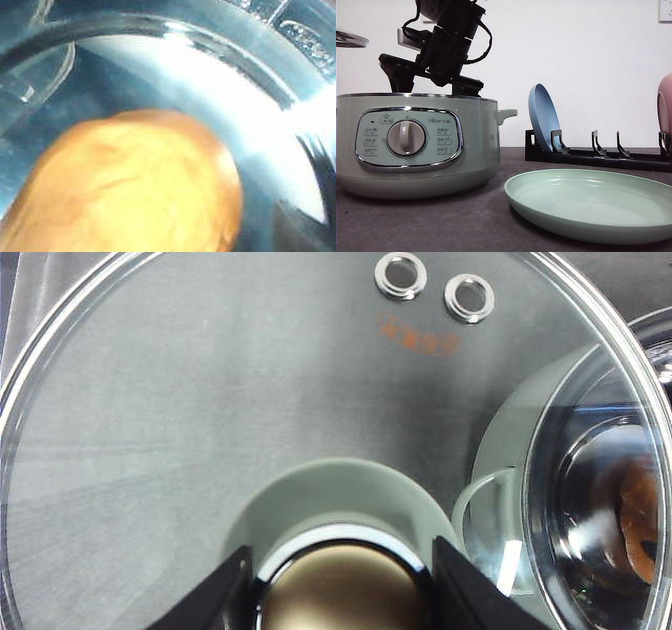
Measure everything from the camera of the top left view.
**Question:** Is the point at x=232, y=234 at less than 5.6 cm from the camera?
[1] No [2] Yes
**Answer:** 1

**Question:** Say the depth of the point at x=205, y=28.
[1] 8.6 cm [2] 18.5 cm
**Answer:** 2

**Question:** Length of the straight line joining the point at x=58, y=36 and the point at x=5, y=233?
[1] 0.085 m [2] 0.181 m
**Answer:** 1

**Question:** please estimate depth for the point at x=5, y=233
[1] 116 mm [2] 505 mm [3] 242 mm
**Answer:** 1

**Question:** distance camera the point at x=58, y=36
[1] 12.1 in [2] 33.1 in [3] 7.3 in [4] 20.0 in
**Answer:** 3

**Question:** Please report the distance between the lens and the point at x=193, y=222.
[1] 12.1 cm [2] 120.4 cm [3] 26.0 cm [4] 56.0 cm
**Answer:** 1

